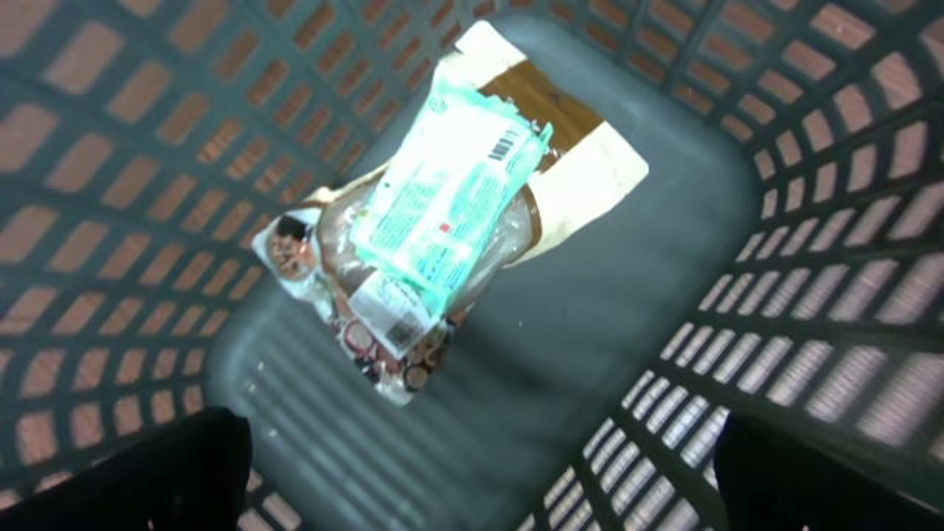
<question>how much do i slide the jaws over and up or down so they're lined up on the green packet at (x=463, y=164)
[centimeters]</question>
<answer>Left 0.5 centimetres, up 0.4 centimetres</answer>
<question>Tell me whether the jaws would still fall short of the green packet at (x=463, y=164) once pushed 40 centimetres along their axis. True or false?</question>
<answer>False</answer>
